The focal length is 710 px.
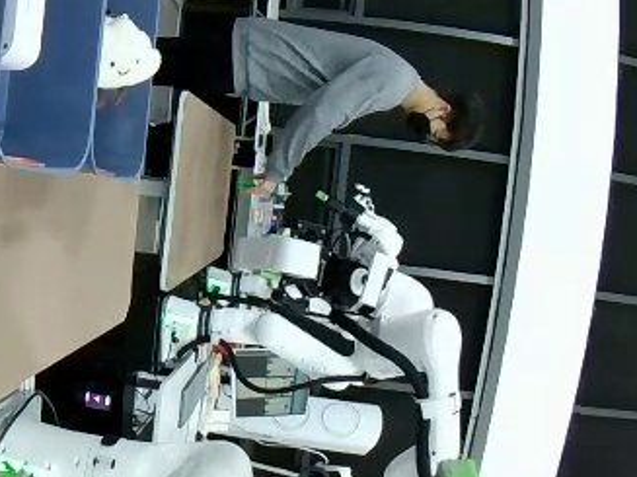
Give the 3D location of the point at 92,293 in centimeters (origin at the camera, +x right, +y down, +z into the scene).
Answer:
(-31.8, 7.6, 95.9)

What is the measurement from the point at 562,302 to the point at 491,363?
1.987 feet

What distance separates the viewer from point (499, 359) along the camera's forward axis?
4.366 meters

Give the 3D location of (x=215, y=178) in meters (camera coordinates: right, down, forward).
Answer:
(-0.408, -0.243, 2.795)

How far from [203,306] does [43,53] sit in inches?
66.33

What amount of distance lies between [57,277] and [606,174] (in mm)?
4055

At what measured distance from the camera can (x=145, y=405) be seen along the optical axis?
2147 mm

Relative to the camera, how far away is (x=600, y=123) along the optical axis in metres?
4.191

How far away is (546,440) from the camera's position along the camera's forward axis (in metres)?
4.349

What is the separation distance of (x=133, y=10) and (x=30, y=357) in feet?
1.382

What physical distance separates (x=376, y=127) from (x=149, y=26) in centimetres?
375.5

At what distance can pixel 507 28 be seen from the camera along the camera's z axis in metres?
4.377

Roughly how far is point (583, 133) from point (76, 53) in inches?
161.50

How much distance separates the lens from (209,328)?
7.235 feet

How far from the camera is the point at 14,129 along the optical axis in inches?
23.44

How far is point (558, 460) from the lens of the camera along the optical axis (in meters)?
4.352

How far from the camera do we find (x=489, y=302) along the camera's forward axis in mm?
4547

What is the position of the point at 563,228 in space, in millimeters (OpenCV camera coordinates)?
(1540, -76, 4255)
